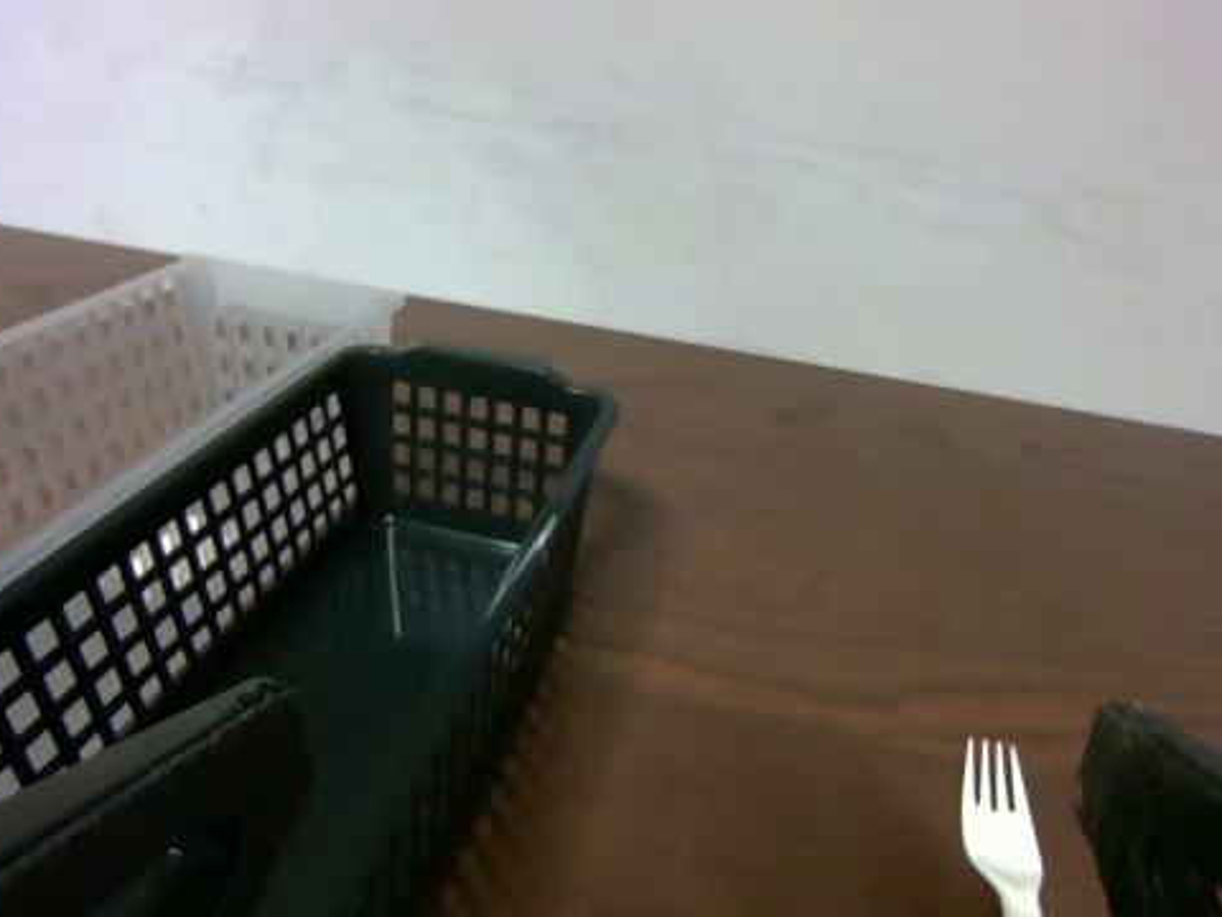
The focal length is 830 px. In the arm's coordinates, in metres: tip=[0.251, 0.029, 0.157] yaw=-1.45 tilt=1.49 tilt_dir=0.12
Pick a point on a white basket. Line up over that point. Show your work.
White basket: at (52, 406)
Spot straight below the gripper: below the picture
Offset right in the picture ≈ -0.268 m
Offset up in the picture ≈ 0.248 m
Picture right, in the arm's axes = (cos(yaw), sin(yaw)) = (cos(-1.45), sin(-1.45)) = (0.121, -0.993)
Picture up, in the arm's axes = (-sin(yaw), cos(yaw)) = (0.993, 0.121)
Move = offset right × picture right + offset up × picture up = -0.268 × (0.121, -0.993) + 0.248 × (0.993, 0.121) = (0.214, 0.296) m
Target = tip + move = (0.251, 0.029) + (0.214, 0.296) = (0.465, 0.325) m
Distance to move = √(0.214² + 0.296²) = 0.365 m
Lined up before the move (within 0.02 m)? 0.365 ≥ 0.02, so no
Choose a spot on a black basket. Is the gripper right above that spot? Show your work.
Black basket: at (342, 559)
Spot straight below the gripper: below the picture
Offset right in the picture ≈ -0.144 m
Offset up in the picture ≈ 0.227 m
Picture right, in the arm's axes = (cos(yaw), sin(yaw)) = (cos(-1.45), sin(-1.45)) = (0.121, -0.993)
Picture up, in the arm's axes = (-sin(yaw), cos(yaw)) = (0.993, 0.121)
Move = offset right × picture right + offset up × picture up = -0.144 × (0.121, -0.993) + 0.227 × (0.993, 0.121) = (0.208, 0.170) m
Target = tip + move = (0.251, 0.029) + (0.208, 0.170) = (0.459, 0.199) m
Distance to move = √(0.208² + 0.170²) = 0.269 m
Lined up (within 0.02 m)? 0.269 ≥ 0.02, so no
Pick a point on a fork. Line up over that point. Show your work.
Fork: at (996, 824)
Spot straight below the gripper: below the picture
Offset right in the picture ≈ 0.119 m
Offset up in the picture ≈ 0.126 m
Picture right, in the arm's axes = (cos(yaw), sin(yaw)) = (cos(-1.45), sin(-1.45)) = (0.121, -0.993)
Picture up, in the arm's axes = (-sin(yaw), cos(yaw)) = (0.993, 0.121)
Move = offset right × picture right + offset up × picture up = 0.119 × (0.121, -0.993) + 0.126 × (0.993, 0.121) = (0.140, -0.103) m
Target = tip + move = (0.251, 0.029) + (0.140, -0.103) = (0.391, -0.074) m
Distance to move = √(0.140² + (-0.103)²) = 0.174 m
Lined up before the move (within 0.02 m)? 0.174 ≥ 0.02, so no
